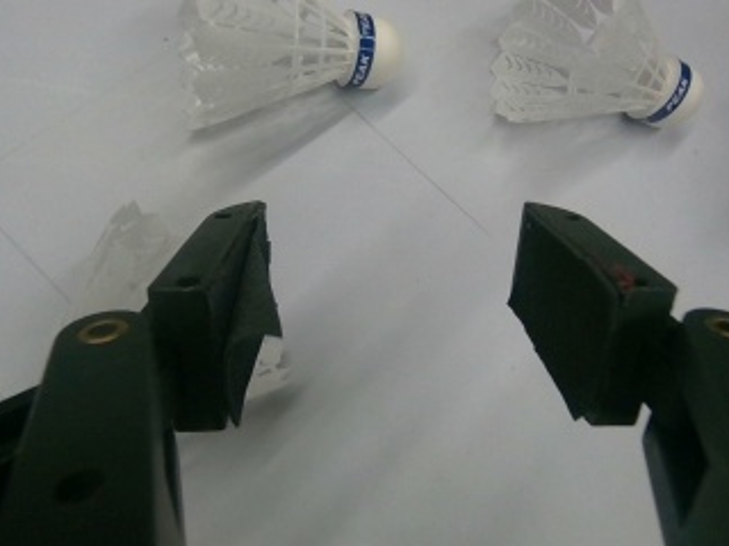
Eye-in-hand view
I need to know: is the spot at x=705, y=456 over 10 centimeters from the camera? nope
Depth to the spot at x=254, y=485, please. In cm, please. about 14.8 centimeters
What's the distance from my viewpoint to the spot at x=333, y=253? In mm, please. about 175 millimeters
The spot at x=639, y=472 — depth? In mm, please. about 166 millimeters
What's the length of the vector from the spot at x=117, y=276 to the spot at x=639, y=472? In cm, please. about 18.6 centimeters
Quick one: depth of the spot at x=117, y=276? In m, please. about 0.162 meters
